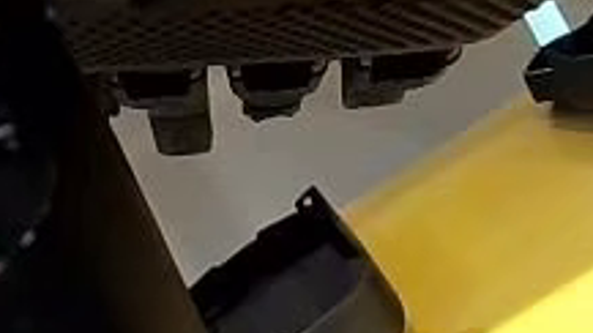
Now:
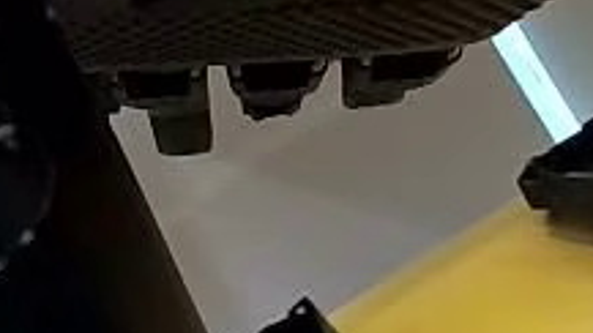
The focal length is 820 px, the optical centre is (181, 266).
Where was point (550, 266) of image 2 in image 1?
[552, 156]
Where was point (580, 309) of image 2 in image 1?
[587, 193]
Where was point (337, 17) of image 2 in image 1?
on the gripper
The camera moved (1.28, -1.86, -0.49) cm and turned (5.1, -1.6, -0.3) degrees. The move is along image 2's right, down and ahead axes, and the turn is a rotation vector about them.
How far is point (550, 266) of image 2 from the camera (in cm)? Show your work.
Same point in image 1: (552, 156)
Lens distortion: small
Without the rotation = (552, 156) rotated by (-5.1, 1.6, 0.3) degrees = (577, 231)
Shift in y = 231 − 266 = -35 px
Pixels from centre = 231 − 266 = -35 px
Depth = (focal length × move down − pixels from centre × move ahead) ÷ shift = (820 × (-1.86) − (-35) × (-0.49)) ÷ (-35) = (-1525.2 − 17.15) ÷ (-35) = -1542.35 ÷ (-35) = 44.1 cm
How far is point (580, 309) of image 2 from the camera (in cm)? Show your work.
Same point in image 1: (587, 193)
Lens distortion: small
Without the rotation = (587, 193) rotated by (-5.1, 1.6, 0.3) degrees = (614, 268)
Shift in y = 268 − 309 = -41 px
Pixels from centre = 268 − 266 = 2 px
Depth = (focal length × move down − pixels from centre × move ahead) ÷ shift = (820 × (-1.86) − 2 × (-0.49)) ÷ (-41) = (-1525.2 − (-0.98)) ÷ (-41) = -1524.22 ÷ (-41) = 37.2 cm
